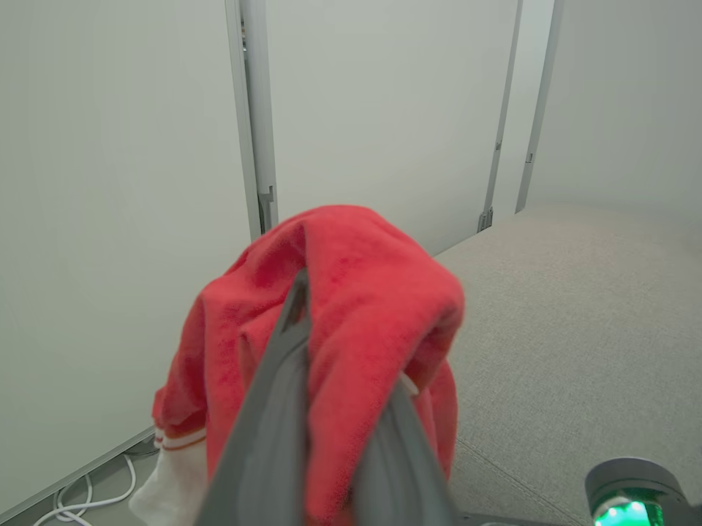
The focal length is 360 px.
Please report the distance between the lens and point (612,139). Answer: roughly 111.8cm
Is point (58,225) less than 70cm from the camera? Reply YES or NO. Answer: YES
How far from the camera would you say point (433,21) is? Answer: roughly 89.5cm
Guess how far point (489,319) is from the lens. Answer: roughly 53.4cm
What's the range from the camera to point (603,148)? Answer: roughly 114.4cm
